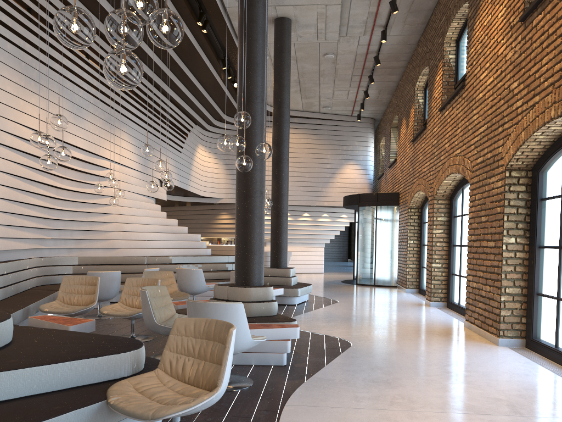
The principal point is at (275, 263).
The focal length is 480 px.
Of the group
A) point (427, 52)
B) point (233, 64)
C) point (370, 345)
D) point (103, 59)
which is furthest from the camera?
point (233, 64)

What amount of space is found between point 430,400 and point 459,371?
1.11 metres

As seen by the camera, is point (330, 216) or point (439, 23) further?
point (330, 216)

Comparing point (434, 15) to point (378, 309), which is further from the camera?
point (434, 15)

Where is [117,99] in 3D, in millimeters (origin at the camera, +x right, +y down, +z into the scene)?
(-3290, -3412, 10099)

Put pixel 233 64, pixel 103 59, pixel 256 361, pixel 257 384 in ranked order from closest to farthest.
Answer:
pixel 257 384 < pixel 256 361 < pixel 103 59 < pixel 233 64

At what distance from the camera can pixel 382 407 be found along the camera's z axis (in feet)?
12.2

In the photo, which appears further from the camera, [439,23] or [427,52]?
[427,52]

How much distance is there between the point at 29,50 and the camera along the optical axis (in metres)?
7.05

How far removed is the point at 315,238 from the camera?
20.7 m

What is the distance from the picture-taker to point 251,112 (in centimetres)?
595

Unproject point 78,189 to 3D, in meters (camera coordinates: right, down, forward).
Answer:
(-3.72, -1.39, 9.13)

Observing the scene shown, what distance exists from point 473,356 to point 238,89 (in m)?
4.25

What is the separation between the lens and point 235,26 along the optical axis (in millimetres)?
10696

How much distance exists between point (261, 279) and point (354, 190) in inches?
527

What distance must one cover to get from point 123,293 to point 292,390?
10.5 ft

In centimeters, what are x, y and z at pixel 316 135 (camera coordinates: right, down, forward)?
(156, -487, 1843)

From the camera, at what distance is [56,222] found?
29.8 feet

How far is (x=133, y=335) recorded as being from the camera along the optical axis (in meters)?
6.18

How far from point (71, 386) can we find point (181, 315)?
2.62 m

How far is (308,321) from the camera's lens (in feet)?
25.6

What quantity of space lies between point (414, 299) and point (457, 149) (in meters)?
4.06

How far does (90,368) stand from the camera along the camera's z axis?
2.91 m
